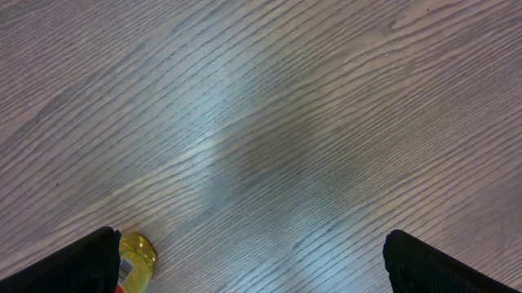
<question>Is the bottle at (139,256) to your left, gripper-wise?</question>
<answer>Yes</answer>
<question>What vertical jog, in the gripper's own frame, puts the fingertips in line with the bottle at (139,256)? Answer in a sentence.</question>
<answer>The up/down move of the end effector in its own frame that lines it up with the bottle at (139,256) is 15.0 cm down.</answer>
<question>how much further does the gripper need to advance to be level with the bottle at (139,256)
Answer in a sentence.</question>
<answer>The along-axis distance from the fingertips to the bottle at (139,256) works out to 13.0 cm.</answer>
